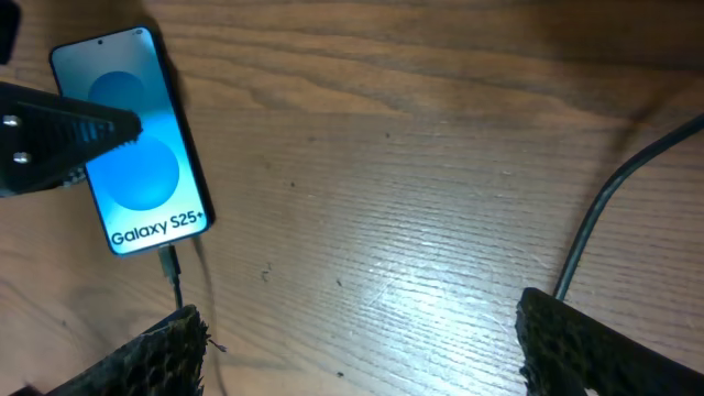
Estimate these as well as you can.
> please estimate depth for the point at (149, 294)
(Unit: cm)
31.9 cm
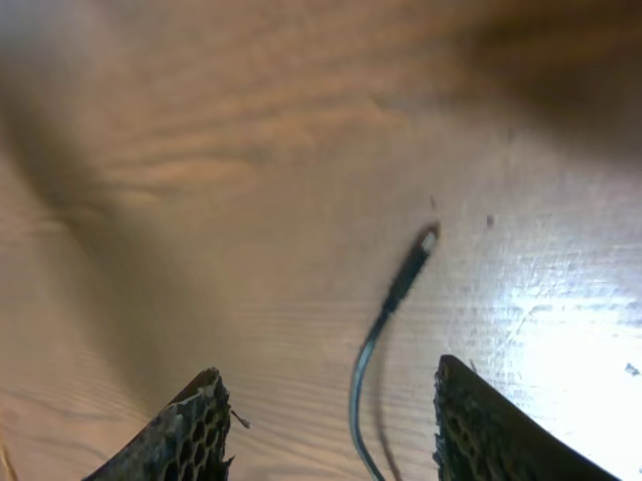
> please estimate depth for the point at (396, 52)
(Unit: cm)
16.8 cm
